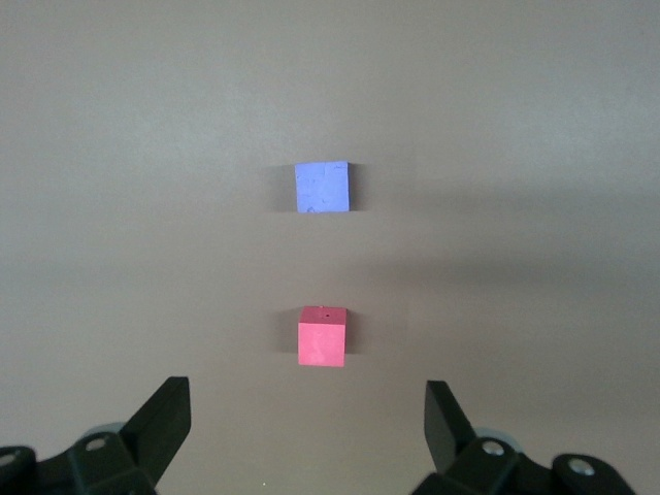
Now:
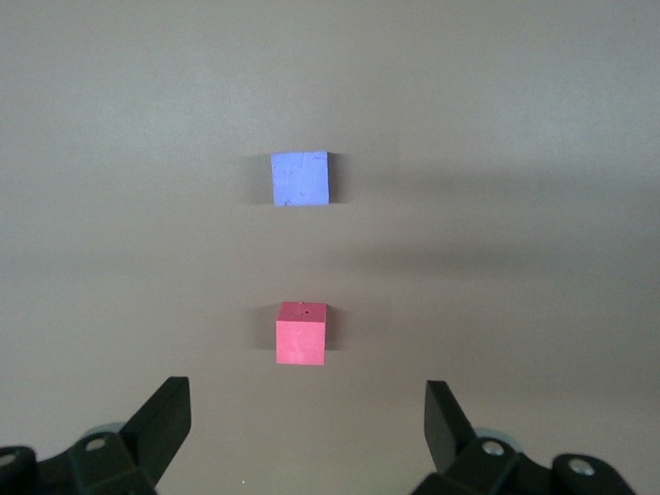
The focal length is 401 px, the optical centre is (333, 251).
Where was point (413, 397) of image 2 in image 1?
hidden
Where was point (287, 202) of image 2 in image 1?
[309, 209]
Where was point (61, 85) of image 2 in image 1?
[102, 103]
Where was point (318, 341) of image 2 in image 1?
[338, 344]
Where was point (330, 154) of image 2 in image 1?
[350, 164]
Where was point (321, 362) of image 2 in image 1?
[341, 364]
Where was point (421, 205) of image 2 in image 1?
[437, 212]
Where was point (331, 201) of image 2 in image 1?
[351, 209]
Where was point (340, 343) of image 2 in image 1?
[360, 347]
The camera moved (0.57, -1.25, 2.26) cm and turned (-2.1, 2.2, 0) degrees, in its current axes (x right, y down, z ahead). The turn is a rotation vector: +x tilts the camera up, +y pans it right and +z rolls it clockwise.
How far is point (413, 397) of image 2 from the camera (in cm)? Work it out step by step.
In image 1: hidden, so can't triangulate
Estimated depth ≈ 58.2 cm
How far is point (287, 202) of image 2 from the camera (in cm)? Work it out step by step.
In image 1: (309, 209)
Lens distortion: small
Without the rotation = (309, 209) rotated by (2.1, -2.2, 0) degrees = (293, 194)
Parallax in y = 194 − 202 = -8 px, too small to triangulate
Estimated depth ≈ 45.1 cm
